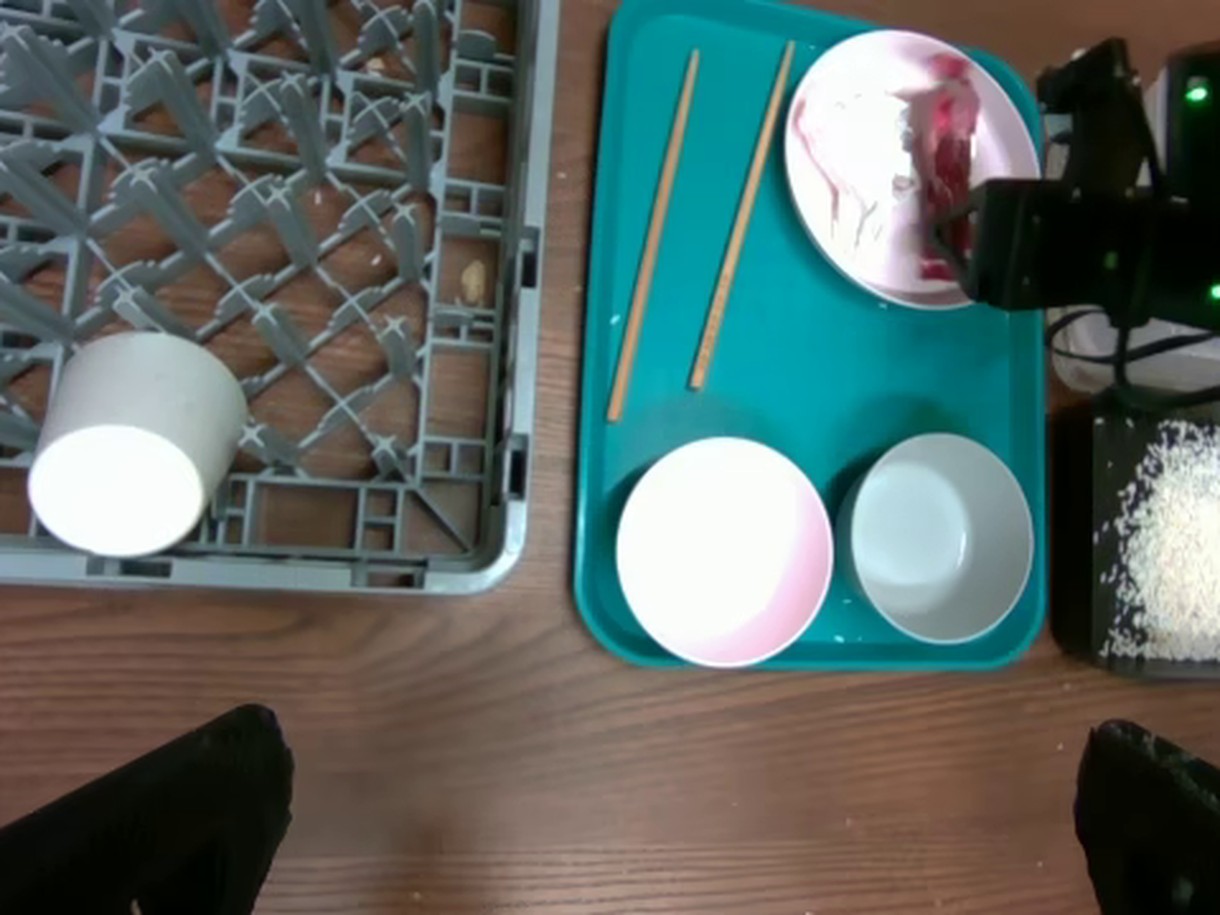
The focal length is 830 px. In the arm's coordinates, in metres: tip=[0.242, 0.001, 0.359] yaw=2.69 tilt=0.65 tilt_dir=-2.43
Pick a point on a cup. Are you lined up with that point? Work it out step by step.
Cup: pixel (151, 407)
Going straight down, the gripper lands at: (486, 608)
Gap right in the picture ≈ -0.137 m
Gap up in the picture ≈ 0.081 m
Picture right, in the arm's axes = (cos(yaw), sin(yaw)) = (cos(2.69), sin(2.69)) = (-0.900, 0.436)
Picture up, in the arm's axes = (-sin(yaw), cos(yaw)) = (-0.436, -0.900)
Move = gap right × picture right + gap up × picture up = -0.137 × (-0.900, 0.436) + 0.081 × (-0.436, -0.900) = (0.088, -0.133) m
New position = tip + move = (0.242, 0.001) + (0.088, -0.133) = (0.330, -0.132) m
Distance to move = √(0.088² + (-0.133)²) = 0.159 m
Lined up (within 0.02 m)? 0.159 ≥ 0.02, so no
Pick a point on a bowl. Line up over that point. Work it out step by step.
Bowl: pixel (725, 557)
Going straight down, the gripper lands at: (486, 608)
Gap right in the picture ≈ 0.127 m
Gap up in the picture ≈ 0.028 m
Picture right, in the arm's axes = (cos(yaw), sin(yaw)) = (cos(2.69), sin(2.69)) = (-0.900, 0.436)
Picture up, in the arm's axes = (-sin(yaw), cos(yaw)) = (-0.436, -0.900)
Move = gap right × picture right + gap up × picture up = 0.127 × (-0.900, 0.436) + 0.028 × (-0.436, -0.900) = (-0.127, 0.030) m
New position = tip + move = (0.242, 0.001) + (-0.127, 0.030) = (0.115, 0.031) m
Distance to move = √((-0.127)² + 0.030²) = 0.130 m
Lined up already (within 0.02 m)? 0.130 ≥ 0.02, so no
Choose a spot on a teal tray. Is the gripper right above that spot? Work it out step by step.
Teal tray: pixel (850, 372)
Going straight down, the gripper lands at: (486, 608)
Gap right in the picture ≈ 0.216 m
Gap up in the picture ≈ 0.146 m
Picture right, in the arm's axes = (cos(yaw), sin(yaw)) = (cos(2.69), sin(2.69)) = (-0.900, 0.436)
Picture up, in the arm's axes = (-sin(yaw), cos(yaw)) = (-0.436, -0.900)
Move = gap right × picture right + gap up × picture up = 0.216 × (-0.900, 0.436) + 0.146 × (-0.436, -0.900) = (-0.258, -0.037) m
New position = tip + move = (0.242, 0.001) + (-0.258, -0.037) = (-0.016, -0.036) m
Distance to move = √((-0.258)² + (-0.037)²) = 0.261 m
Lined up (within 0.02 m)? 0.261 ≥ 0.02, so no
